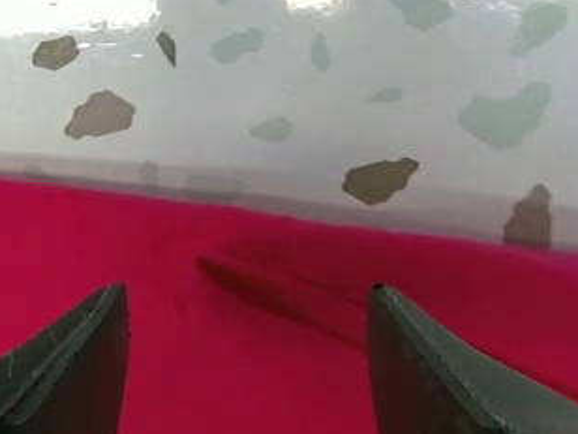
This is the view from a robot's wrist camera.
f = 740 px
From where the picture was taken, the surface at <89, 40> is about 19 centimeters away.
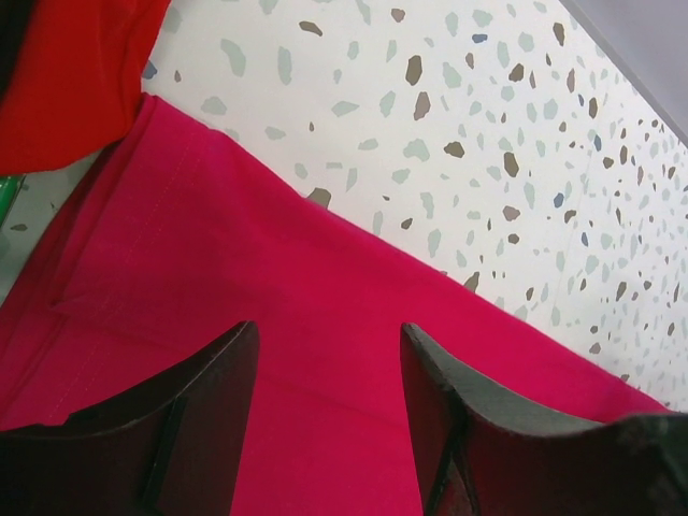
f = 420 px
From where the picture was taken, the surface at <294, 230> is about 23 centimeters away.
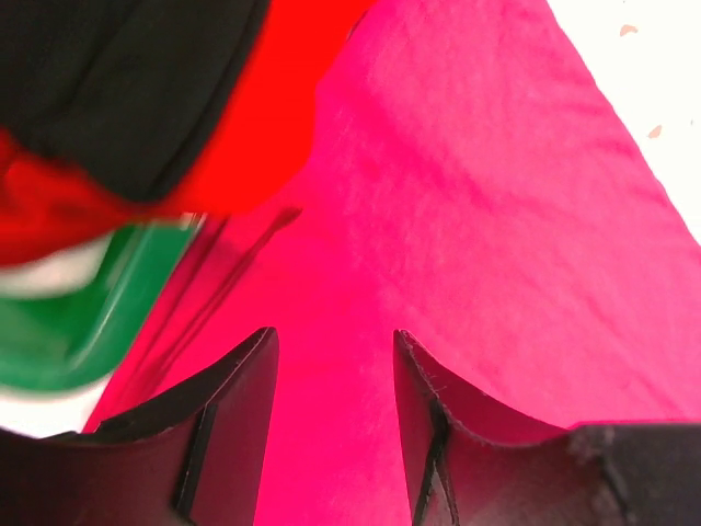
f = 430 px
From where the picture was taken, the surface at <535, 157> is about 25 centimeters away.
